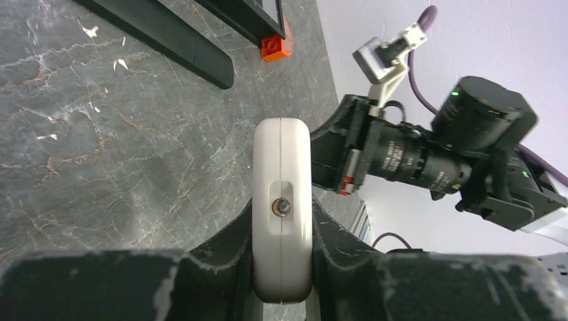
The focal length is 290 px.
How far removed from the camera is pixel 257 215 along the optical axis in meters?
0.078

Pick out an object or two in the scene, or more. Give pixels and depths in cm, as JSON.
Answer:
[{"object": "white remote", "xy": [282, 153], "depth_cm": 7.9}]

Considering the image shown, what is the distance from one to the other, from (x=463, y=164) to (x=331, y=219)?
9.69 inches

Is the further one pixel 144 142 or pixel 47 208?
pixel 144 142

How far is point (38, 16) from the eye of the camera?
0.160m

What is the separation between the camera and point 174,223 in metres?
0.221

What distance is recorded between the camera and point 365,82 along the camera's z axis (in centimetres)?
72.5

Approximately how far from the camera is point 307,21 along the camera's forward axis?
606 millimetres

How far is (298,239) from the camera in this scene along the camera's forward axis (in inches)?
3.00

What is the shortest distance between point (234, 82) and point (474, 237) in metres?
0.716

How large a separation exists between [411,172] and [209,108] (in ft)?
0.693

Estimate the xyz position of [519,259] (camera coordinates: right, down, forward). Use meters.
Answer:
(0.028, 0.012, 0.034)

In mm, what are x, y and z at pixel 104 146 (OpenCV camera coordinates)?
(-117, -9, 181)

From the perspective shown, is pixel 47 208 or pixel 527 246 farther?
pixel 527 246

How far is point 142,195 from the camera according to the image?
0.658 feet

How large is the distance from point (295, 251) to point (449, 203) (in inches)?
30.25

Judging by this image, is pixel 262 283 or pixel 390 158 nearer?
pixel 262 283

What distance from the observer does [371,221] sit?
816 mm
